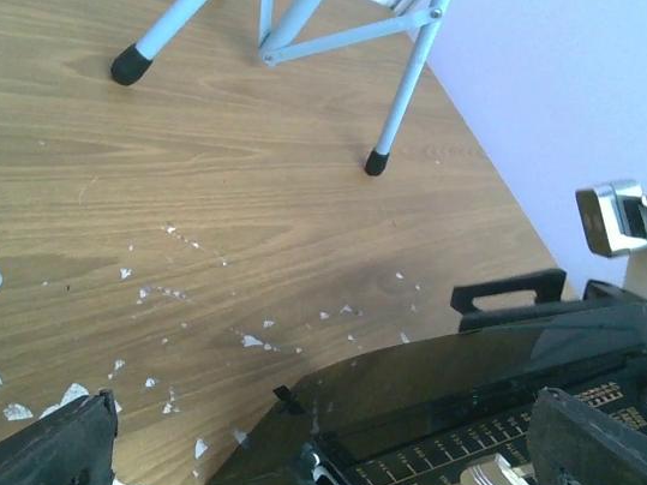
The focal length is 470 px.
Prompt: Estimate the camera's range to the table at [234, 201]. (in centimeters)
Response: 34.0 cm

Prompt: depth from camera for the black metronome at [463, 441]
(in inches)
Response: 6.5 in

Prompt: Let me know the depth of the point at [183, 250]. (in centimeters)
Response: 29.2 cm

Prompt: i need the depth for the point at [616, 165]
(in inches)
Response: 24.7 in

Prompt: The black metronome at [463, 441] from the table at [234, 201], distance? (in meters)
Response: 0.232 m

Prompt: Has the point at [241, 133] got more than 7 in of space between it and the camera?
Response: Yes

